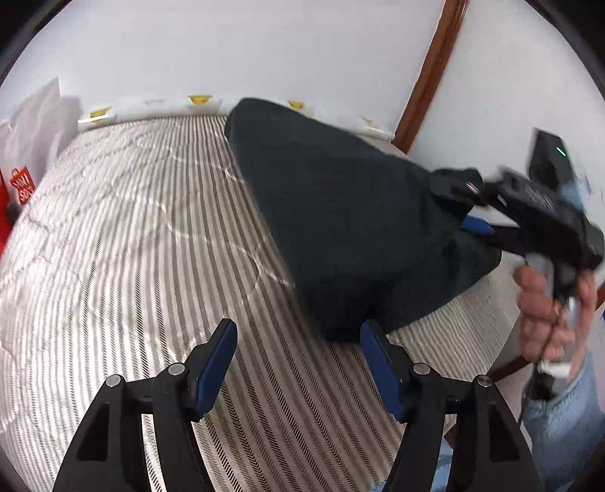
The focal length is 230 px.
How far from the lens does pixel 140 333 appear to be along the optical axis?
11.9cm

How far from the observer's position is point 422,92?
55.6 cm

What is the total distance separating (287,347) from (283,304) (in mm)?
33

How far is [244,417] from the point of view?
0.348 feet

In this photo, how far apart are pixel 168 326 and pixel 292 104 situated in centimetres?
57.8

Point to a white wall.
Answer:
(265, 49)

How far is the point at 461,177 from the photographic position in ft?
0.50

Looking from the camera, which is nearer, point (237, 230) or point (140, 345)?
point (140, 345)

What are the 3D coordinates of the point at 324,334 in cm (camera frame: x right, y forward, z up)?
(1.8, 15.5, -5.0)

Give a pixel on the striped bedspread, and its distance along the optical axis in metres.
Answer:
(132, 235), 0.168 metres

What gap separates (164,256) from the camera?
0.16 meters

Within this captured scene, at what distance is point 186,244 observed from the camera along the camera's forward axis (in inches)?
7.02

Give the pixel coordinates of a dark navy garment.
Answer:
(340,212)

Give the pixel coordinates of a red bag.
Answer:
(19,189)

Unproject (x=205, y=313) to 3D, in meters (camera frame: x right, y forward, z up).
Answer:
(-0.062, 0.144, -0.035)

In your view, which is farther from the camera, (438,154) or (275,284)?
(438,154)

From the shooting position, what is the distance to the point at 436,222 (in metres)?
0.17

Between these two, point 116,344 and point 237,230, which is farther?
point 237,230

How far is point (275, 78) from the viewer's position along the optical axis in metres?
0.45

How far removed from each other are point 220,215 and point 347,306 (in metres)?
0.14

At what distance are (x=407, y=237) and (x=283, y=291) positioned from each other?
0.10 metres
